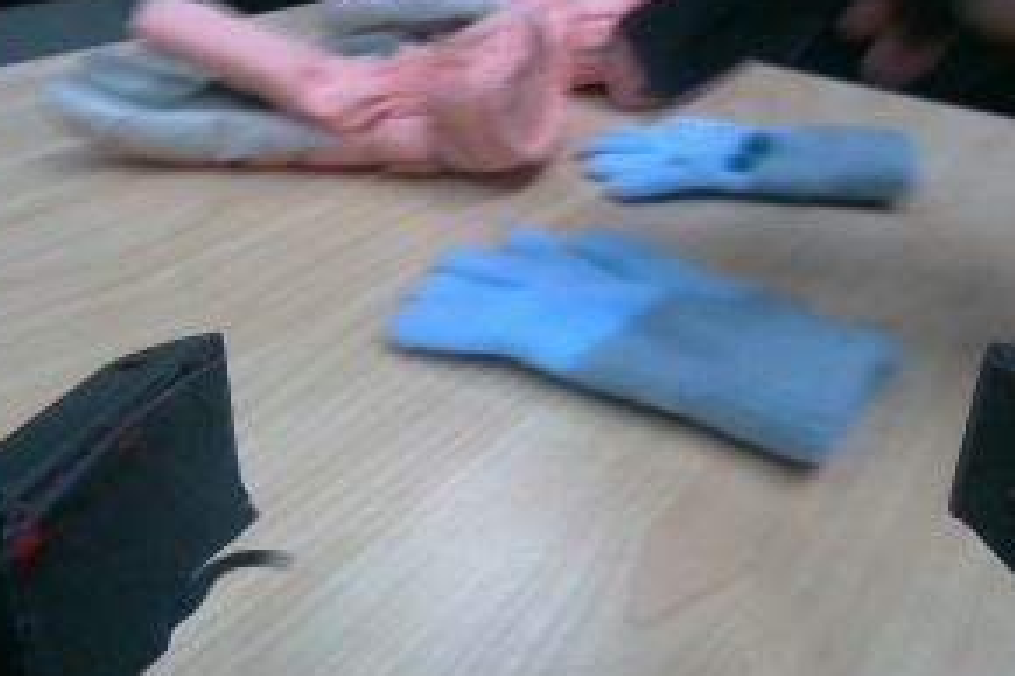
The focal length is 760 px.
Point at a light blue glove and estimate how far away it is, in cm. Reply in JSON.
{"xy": [579, 302], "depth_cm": 21.8}
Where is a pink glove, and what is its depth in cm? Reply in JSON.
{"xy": [449, 106], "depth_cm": 28.1}
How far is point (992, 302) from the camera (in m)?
0.243
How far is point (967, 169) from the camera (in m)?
0.330
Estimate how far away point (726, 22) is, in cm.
17.2
